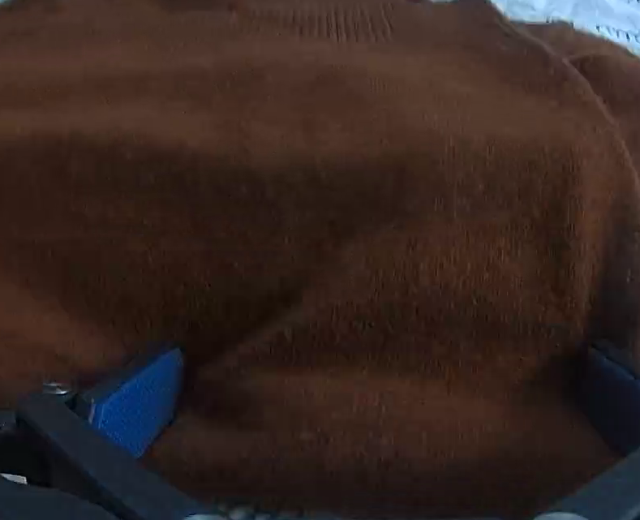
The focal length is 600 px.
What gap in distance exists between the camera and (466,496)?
107mm

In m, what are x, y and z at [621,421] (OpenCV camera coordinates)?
(0.054, 0.031, 0.099)

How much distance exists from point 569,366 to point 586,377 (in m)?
0.016

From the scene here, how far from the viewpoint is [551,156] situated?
15.1 centimetres

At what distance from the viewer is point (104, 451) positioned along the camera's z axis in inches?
3.13

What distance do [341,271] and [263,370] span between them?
0.030 meters

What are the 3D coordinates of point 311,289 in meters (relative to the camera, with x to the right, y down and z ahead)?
(-0.002, 0.007, 0.144)

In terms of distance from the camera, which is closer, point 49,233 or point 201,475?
point 201,475

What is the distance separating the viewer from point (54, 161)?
0.563ft

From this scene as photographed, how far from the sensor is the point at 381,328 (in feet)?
0.448

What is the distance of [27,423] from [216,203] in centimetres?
8.6

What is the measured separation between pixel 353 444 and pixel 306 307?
39 millimetres

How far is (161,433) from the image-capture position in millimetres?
117

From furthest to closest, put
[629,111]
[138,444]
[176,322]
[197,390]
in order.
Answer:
[629,111]
[176,322]
[197,390]
[138,444]

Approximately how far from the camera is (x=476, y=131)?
0.511ft

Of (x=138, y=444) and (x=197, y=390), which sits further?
(x=197, y=390)

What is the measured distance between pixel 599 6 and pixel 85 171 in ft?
0.915

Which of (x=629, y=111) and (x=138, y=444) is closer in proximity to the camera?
(x=138, y=444)

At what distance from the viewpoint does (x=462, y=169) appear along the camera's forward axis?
149mm

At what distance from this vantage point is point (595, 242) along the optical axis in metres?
0.143

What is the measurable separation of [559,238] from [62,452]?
0.120 m

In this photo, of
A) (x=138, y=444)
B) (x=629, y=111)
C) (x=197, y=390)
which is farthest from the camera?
(x=629, y=111)

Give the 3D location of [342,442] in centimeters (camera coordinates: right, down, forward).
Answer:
(0.4, 3.4, 11.1)
